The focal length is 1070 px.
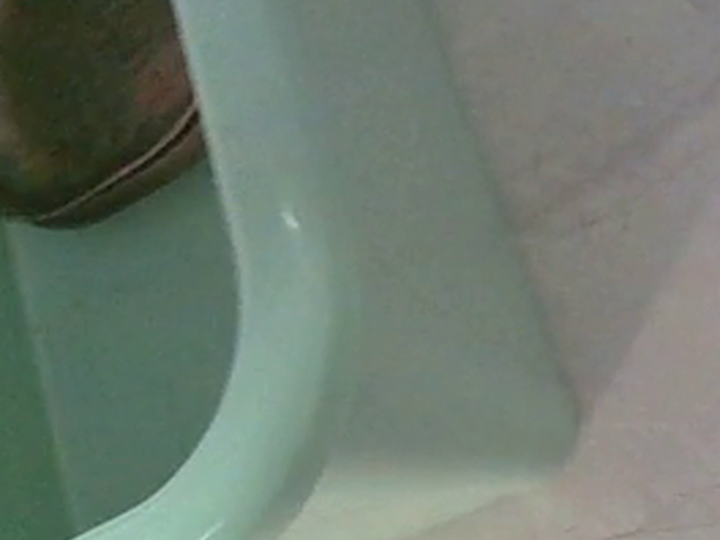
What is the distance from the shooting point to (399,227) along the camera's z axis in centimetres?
25.0

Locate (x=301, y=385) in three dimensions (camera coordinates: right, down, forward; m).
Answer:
(-0.008, 0.016, 0.151)

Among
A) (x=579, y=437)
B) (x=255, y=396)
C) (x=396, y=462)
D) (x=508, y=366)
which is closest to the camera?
(x=255, y=396)

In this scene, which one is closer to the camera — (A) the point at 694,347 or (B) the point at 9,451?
(A) the point at 694,347

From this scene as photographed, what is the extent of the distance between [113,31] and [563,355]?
216 mm

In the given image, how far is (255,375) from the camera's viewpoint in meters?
0.153

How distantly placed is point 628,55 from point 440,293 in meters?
0.131

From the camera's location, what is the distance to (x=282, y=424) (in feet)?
0.494

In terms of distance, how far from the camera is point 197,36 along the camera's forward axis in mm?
170

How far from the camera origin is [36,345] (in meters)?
0.436

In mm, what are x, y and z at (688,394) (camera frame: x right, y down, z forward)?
(98, 37, 310)

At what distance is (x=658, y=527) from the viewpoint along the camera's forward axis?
1.002ft

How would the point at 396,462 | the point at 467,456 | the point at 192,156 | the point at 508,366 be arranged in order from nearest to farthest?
the point at 396,462, the point at 467,456, the point at 508,366, the point at 192,156

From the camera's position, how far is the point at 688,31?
33.5 centimetres

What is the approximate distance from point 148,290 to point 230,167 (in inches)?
10.36

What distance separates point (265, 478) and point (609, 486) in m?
0.191

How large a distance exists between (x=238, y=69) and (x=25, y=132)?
286 mm

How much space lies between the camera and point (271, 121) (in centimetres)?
16.3

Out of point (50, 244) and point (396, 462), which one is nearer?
point (396, 462)

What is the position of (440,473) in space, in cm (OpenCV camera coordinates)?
(1.9, 4.7, 24.5)

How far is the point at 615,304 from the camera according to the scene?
328 mm

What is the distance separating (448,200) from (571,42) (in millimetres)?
90

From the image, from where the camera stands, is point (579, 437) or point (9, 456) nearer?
point (579, 437)
